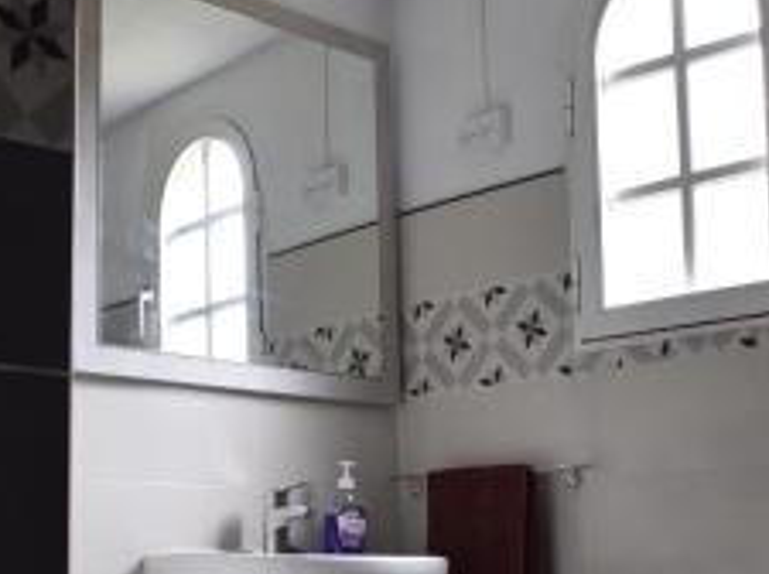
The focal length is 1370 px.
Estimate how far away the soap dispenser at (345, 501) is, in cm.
284.2
